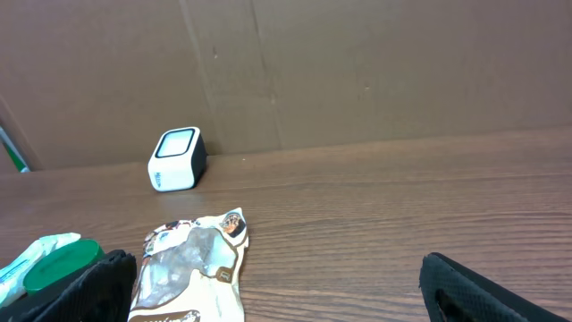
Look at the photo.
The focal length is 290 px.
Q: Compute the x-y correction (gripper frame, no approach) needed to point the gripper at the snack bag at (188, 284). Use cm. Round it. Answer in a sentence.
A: Aligning the claw with the snack bag at (188, 284) in the gripper's frame takes 10 cm to the left and 17 cm down.
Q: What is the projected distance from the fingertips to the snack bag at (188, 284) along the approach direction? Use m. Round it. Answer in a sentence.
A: Ignoring sideways offset, the snack bag at (188, 284) is ahead of the fingertips along the tool axis by 0.15 m.
